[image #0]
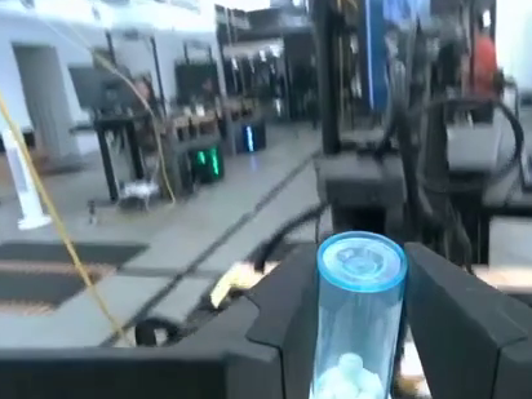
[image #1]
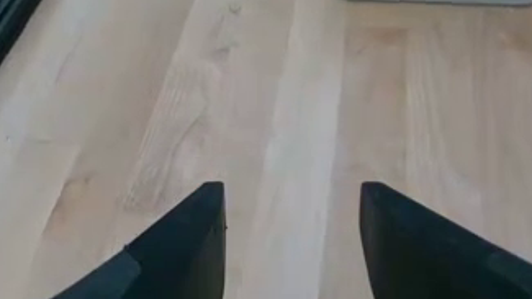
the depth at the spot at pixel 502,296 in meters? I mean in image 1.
0.06 m.
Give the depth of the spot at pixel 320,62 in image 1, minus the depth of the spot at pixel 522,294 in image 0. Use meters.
-0.17 m.
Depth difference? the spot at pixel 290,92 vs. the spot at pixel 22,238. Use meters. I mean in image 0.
1.69 m.
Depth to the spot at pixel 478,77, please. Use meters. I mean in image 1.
0.39 m.
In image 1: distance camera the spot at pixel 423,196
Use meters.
0.34 m.
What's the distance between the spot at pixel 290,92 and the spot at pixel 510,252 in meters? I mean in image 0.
3.90 m.
